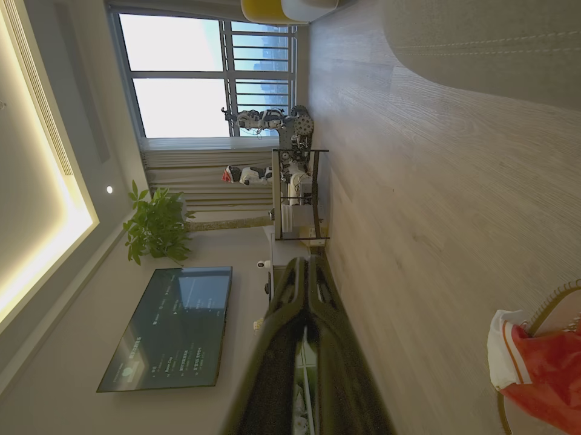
The distance from the wall-mounted screen at 172,327 to pixel 243,240 is 1.26 metres.
From where the picture was taken, the wall-mounted screen at 172,327 is about 2.55 metres away.
In this image, the depth of the leafy plant at 157,226 is roughly 3.68 metres.
The distance from pixel 521,251 to the leafy plant at 157,226 is 3.74 metres.
The range from the camera to pixel 361,208 is 1.62 metres.
The distance separating pixel 39,214 and pixel 203,321 is roughly 1.99 metres.
The camera sees pixel 528,114 at a depth of 0.53 metres.
